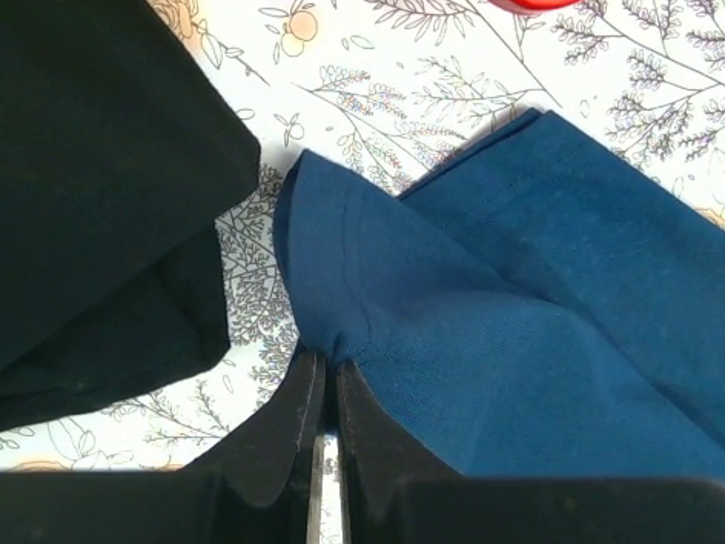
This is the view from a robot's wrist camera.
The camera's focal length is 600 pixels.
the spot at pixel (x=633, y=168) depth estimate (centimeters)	24.6
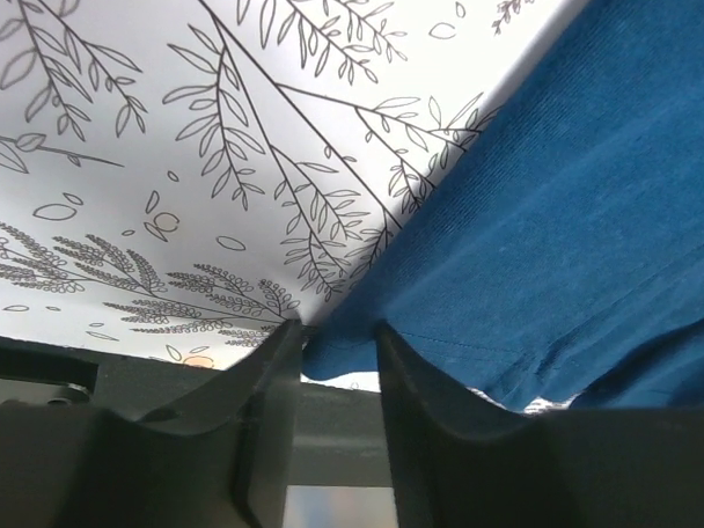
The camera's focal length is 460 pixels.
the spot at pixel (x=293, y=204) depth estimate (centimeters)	11.0
